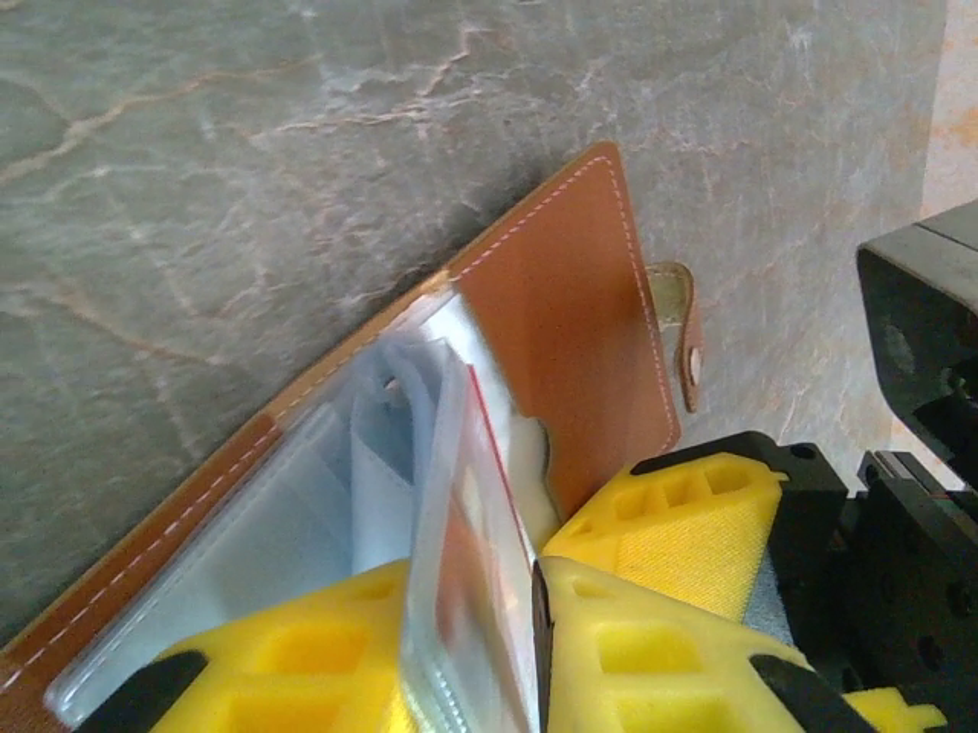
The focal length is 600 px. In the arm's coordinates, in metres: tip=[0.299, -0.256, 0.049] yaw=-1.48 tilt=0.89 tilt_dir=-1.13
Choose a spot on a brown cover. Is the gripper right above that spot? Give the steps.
Brown cover: pixel (552, 281)
Going straight down, the gripper lands at: (375, 537)
Gap right in the picture ≈ 0.053 m
Gap up in the picture ≈ 0.045 m
Picture right, in the arm's axes = (cos(yaw), sin(yaw)) = (cos(-1.48), sin(-1.48)) = (0.091, -0.996)
Picture up, in the arm's axes = (-sin(yaw), cos(yaw)) = (0.996, 0.091)
Move = gap right · picture right + gap up · picture up = 0.053 · (0.091, -0.996) + 0.045 · (0.996, 0.091) = (0.050, -0.049) m
New position = tip + move = (0.299, -0.256) + (0.050, -0.049) = (0.349, -0.305) m
Distance to move = √(0.050² + (-0.049)²) = 0.070 m
Lined up (within 0.02 m)? 0.070 ≥ 0.02, so no
